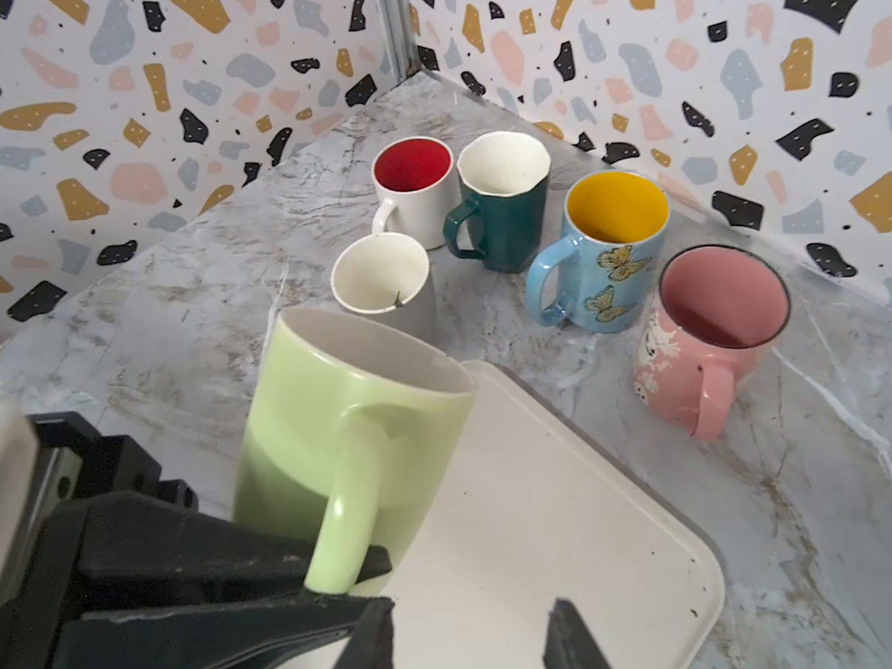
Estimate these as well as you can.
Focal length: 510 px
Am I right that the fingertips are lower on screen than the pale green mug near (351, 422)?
yes
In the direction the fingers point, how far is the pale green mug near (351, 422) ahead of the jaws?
about 2.4 in
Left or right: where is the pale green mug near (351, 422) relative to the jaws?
left
